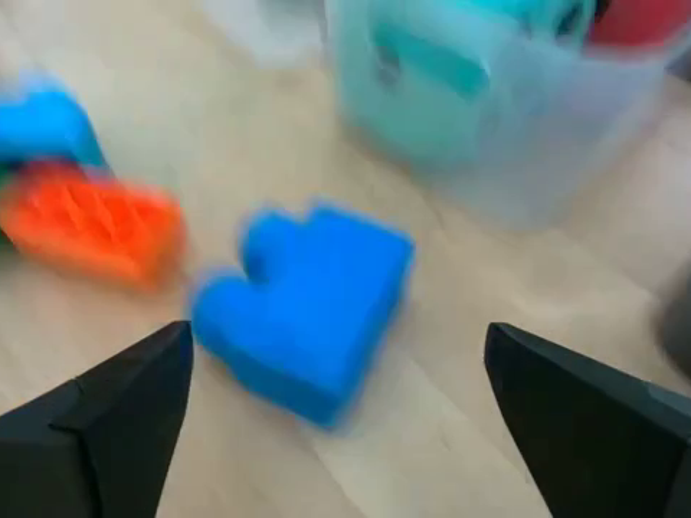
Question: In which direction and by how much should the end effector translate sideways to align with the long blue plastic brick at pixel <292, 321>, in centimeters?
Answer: Should be 1.2 cm left.

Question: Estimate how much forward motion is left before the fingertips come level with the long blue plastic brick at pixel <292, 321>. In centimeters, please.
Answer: Close to 3.0 cm.

